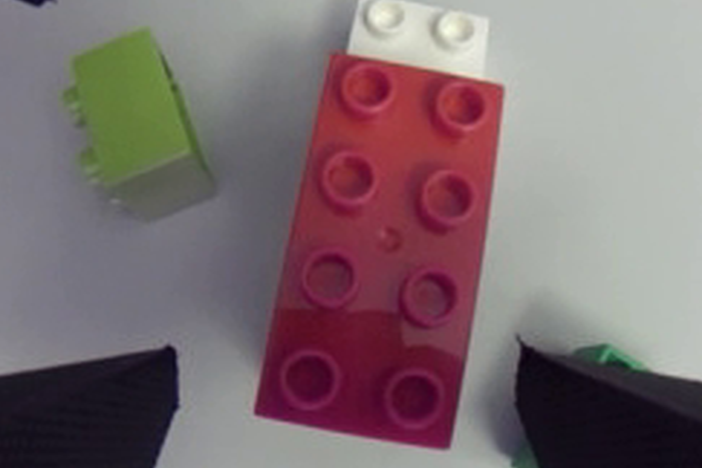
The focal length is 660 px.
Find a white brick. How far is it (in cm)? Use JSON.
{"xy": [420, 21], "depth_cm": 14.8}
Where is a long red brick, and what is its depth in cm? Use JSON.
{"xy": [388, 244], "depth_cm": 11.2}
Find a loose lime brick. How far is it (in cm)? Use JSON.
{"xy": [137, 128], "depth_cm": 12.6}
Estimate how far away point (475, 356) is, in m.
0.15
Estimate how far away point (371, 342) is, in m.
0.10
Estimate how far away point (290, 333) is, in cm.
10.5
